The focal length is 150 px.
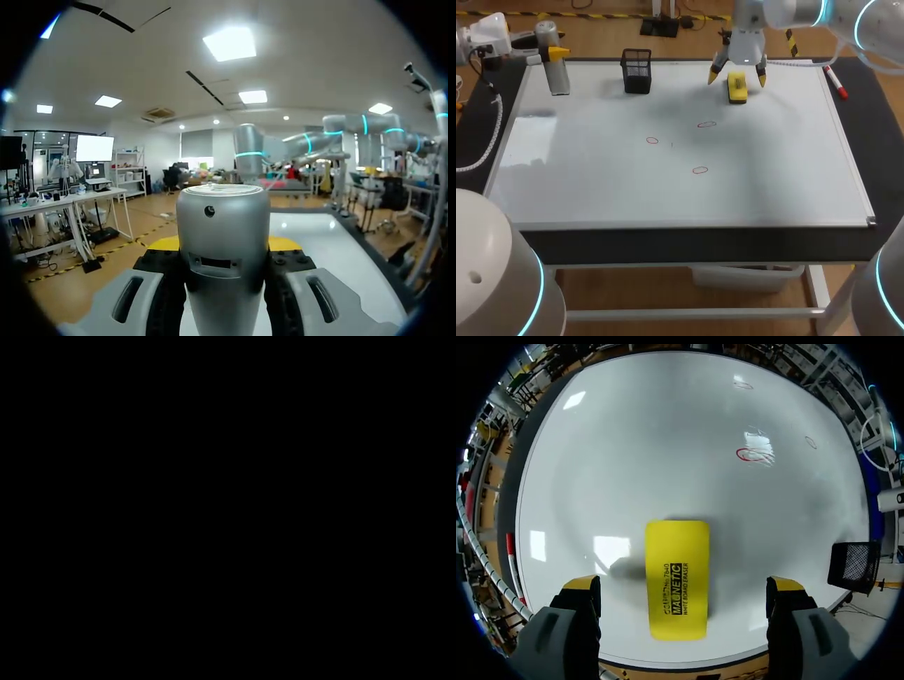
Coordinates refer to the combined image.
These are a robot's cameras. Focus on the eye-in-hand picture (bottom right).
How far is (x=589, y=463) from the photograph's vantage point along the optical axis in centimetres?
13.6

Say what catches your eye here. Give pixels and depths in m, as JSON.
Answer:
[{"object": "eraser", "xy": [677, 579], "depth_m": 0.103}]

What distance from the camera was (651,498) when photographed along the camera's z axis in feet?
0.446

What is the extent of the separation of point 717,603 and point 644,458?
6.57 inches

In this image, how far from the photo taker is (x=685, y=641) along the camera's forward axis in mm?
120

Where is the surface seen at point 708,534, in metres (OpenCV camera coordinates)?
(0.019, 0.015, 0.109)

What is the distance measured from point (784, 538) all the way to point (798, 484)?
0.258 ft

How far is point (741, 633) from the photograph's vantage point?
0.124 metres

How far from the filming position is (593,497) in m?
0.132

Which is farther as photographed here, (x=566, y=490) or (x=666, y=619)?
(x=566, y=490)

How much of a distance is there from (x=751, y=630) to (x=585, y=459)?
0.937 ft

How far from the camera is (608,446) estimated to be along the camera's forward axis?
139mm

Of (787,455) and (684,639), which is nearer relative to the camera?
(684,639)

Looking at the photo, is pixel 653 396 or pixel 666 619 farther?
pixel 653 396

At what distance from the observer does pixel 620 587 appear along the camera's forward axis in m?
0.124

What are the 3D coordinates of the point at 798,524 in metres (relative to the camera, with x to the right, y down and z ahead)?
(0.143, 0.011, 0.144)

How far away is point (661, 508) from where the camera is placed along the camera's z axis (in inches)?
5.34
